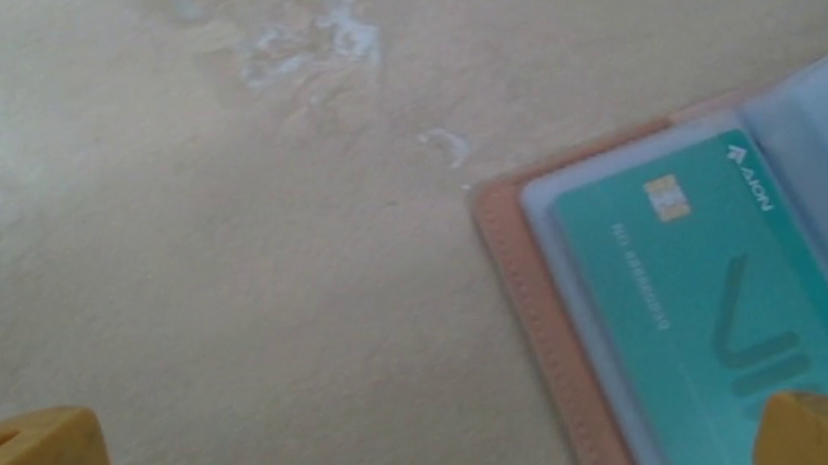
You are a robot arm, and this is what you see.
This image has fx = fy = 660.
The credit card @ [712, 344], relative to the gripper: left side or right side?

right

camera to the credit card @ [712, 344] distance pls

~6.0 inches

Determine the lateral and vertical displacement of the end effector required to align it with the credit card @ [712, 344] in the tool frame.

right: 2.7 inches, down: 1.1 inches

